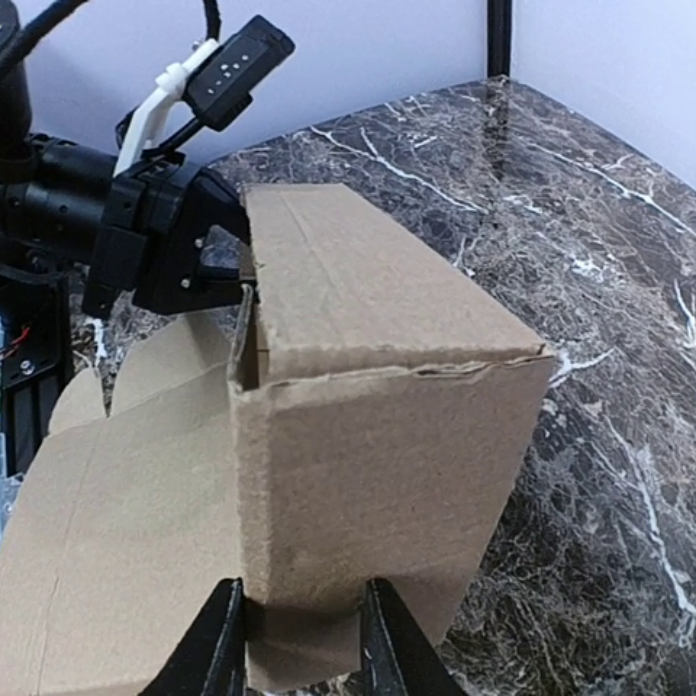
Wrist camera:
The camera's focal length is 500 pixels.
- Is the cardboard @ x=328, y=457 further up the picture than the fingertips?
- Yep.
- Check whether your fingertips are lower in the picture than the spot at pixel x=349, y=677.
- Nope.
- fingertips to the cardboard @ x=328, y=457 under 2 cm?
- Nope.
